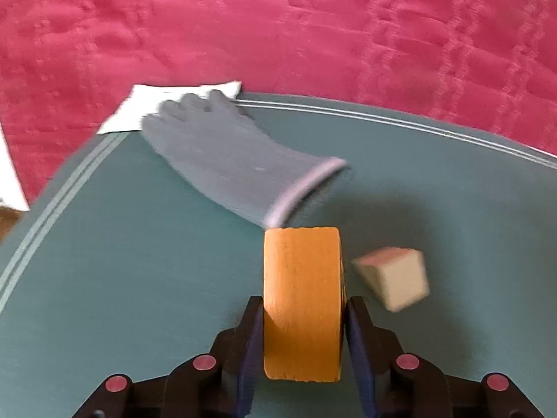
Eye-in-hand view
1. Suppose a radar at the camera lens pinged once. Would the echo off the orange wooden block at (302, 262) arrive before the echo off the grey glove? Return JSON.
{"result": "yes"}
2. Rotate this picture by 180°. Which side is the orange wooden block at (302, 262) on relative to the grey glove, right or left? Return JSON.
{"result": "left"}
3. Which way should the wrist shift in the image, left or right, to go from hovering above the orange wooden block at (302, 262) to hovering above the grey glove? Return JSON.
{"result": "left"}
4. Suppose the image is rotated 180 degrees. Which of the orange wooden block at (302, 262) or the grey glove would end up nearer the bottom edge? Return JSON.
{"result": "the grey glove"}
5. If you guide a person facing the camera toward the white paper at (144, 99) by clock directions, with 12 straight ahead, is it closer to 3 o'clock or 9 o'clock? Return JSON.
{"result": "3 o'clock"}
